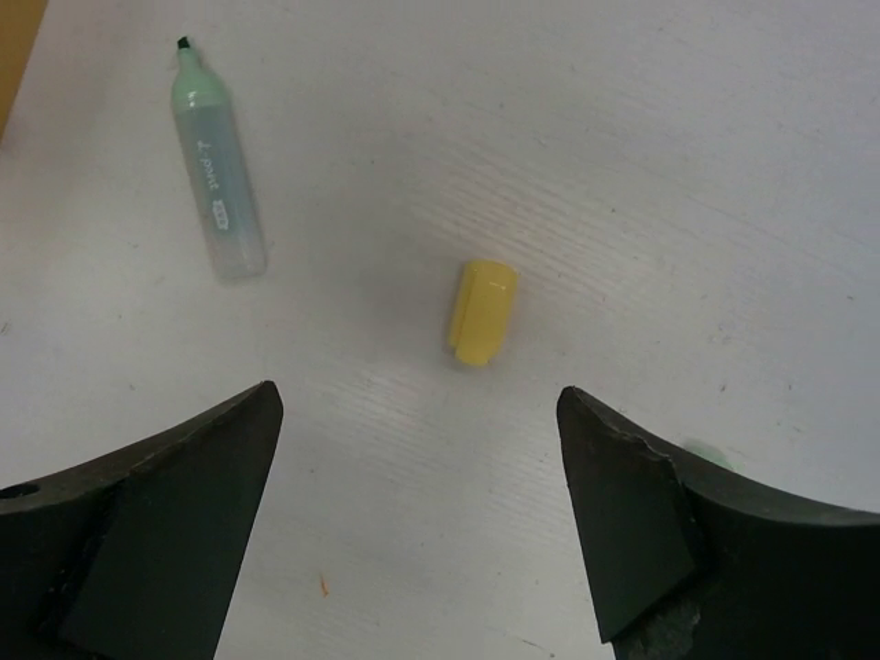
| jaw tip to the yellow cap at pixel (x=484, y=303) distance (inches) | 3.6 |
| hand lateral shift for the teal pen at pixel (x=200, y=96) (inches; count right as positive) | -3.8 |
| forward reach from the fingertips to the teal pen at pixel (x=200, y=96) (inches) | 5.5 |
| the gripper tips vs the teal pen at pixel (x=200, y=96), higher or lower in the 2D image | lower |
